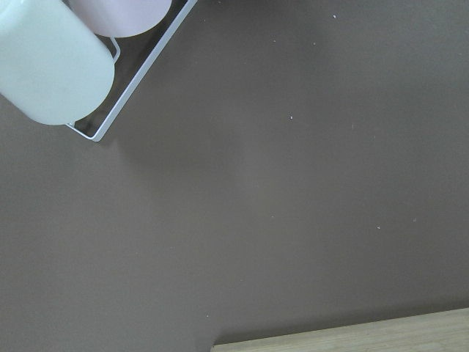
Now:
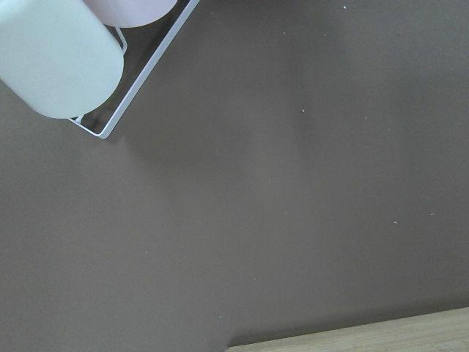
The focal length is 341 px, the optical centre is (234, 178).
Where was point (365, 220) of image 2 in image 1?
[349, 225]
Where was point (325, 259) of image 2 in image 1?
[309, 262]
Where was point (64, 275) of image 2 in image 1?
[57, 273]
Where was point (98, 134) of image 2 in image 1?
[91, 137]
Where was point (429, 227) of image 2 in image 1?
[412, 233]
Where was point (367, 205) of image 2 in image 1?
[352, 210]
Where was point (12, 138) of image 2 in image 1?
[7, 139]
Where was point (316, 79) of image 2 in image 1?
[304, 87]
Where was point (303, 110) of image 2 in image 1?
[291, 117]
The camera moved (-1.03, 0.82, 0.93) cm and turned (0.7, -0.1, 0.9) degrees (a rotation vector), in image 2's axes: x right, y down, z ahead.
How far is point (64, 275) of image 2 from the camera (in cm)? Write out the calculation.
Same point in image 1: (57, 273)
Lens distortion: small
With the camera's turn undone = (57, 273) rotated by (-0.7, 0.1, -0.9) degrees = (59, 280)
Disparity in x = 59 − 64 = -5 px, too small to triangulate
Depth ≈ 31.1 cm
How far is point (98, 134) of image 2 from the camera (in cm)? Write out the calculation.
Same point in image 1: (91, 137)
Lens distortion: small
With the camera's turn undone = (91, 137) rotated by (-0.7, 0.1, -0.9) degrees = (91, 143)
Disparity in y = 143 − 134 = 9 px, too small to triangulate
Depth ≈ 30.9 cm
